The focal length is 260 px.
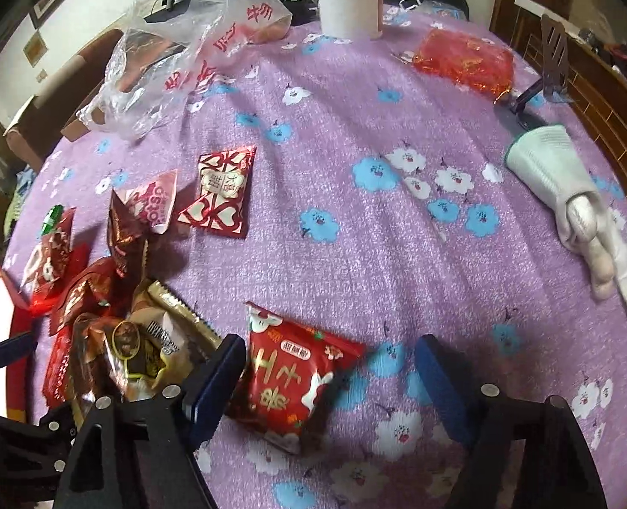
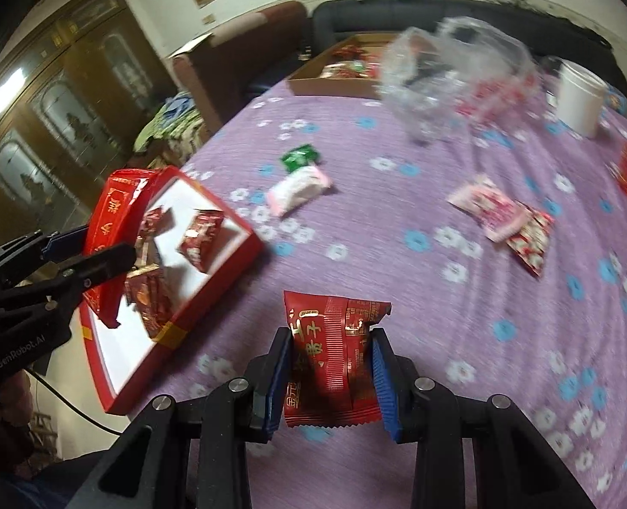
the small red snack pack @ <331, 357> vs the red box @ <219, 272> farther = The red box.
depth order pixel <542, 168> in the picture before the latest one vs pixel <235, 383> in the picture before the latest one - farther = Pixel <542, 168> in the picture before the latest one.
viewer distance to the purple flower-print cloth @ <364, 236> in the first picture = 135mm.
